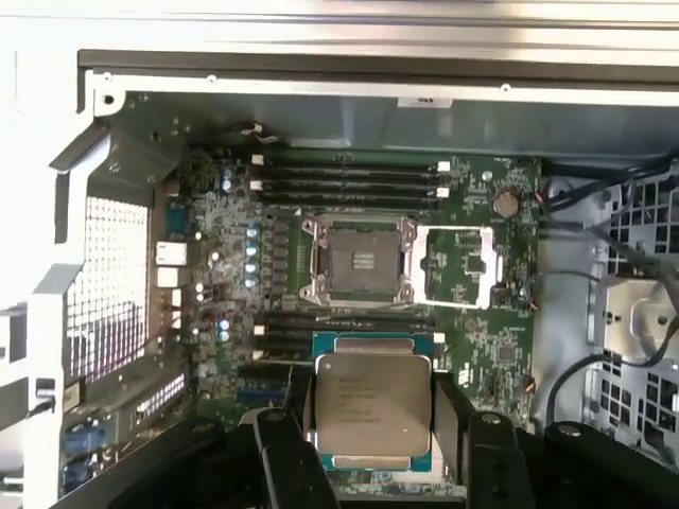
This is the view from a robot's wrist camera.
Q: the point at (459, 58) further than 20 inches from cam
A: no
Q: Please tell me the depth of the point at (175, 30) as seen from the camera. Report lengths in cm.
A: 19.6 centimeters
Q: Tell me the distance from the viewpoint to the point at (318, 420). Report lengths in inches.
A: 6.2 inches
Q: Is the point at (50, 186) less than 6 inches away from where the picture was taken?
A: no
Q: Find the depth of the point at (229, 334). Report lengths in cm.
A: 34.9 centimeters
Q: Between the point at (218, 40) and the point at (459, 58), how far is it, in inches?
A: 4.5 inches
